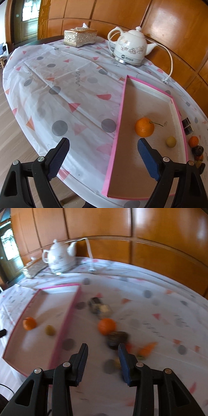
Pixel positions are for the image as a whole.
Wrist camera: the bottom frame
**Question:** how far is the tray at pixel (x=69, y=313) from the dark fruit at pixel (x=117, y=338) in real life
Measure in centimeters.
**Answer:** 14.1 centimetres.

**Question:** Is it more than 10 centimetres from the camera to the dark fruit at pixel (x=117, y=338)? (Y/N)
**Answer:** Y.

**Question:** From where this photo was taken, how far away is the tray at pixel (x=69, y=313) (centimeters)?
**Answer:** 24.7 centimetres.

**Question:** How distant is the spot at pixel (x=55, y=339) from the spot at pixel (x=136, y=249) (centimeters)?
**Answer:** 45.3 centimetres.

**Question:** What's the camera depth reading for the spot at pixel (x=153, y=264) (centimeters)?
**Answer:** 35.7 centimetres.

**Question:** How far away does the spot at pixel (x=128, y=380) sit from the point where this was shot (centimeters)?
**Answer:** 6.2 centimetres.

